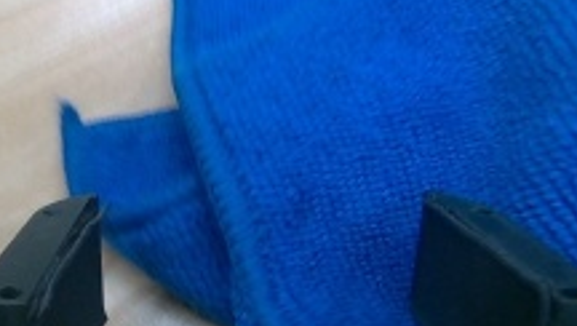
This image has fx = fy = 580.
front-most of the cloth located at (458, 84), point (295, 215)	point (295, 215)
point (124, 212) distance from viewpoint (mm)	112
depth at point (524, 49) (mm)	130
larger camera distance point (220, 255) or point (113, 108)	point (113, 108)
